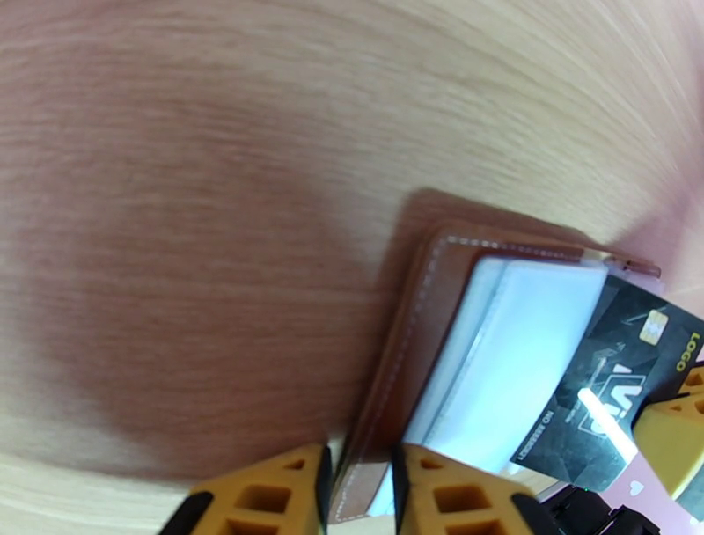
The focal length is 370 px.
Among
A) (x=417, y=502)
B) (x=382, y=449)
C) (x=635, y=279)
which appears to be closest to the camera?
(x=417, y=502)

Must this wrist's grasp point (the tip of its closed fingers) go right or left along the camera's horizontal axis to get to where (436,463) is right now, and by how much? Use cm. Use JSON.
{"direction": "right", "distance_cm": 1.7}

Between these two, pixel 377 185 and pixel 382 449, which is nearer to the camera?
pixel 377 185

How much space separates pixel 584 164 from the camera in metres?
0.08

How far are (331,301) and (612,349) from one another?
0.10 meters

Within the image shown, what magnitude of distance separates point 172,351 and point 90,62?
0.05 meters

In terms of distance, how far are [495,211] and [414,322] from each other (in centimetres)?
3.0

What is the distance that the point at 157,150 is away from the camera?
0.151 ft

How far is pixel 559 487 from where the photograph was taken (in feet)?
0.94

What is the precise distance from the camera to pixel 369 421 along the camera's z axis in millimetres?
84

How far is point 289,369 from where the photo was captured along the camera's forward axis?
2.89 inches

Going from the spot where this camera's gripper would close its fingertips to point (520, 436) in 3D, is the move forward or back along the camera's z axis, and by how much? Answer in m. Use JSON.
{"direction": "forward", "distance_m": 0.027}

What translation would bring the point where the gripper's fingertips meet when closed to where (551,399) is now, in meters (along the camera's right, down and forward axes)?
(0.068, -0.003, 0.023)

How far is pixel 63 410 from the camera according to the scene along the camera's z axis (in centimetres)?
5.6

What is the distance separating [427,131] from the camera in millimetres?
61

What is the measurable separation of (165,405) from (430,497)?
0.190 feet

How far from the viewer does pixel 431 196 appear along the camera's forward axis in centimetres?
6.8

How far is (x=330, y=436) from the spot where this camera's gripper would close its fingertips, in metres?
0.01

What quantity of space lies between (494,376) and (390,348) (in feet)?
0.12

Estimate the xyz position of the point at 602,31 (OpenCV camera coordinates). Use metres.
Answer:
(0.068, -0.067, 0.065)

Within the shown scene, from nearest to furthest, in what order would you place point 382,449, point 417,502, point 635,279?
1. point 417,502
2. point 382,449
3. point 635,279

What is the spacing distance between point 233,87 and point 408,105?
0.03 m

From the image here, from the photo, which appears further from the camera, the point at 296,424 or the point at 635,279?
the point at 635,279

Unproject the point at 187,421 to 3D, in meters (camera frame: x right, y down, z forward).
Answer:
(-0.036, 0.031, 0.069)

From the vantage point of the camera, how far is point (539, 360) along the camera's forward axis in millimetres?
99

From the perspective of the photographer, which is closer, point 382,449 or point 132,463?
point 132,463

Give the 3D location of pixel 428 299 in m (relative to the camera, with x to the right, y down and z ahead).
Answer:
(0.015, 0.005, 0.073)
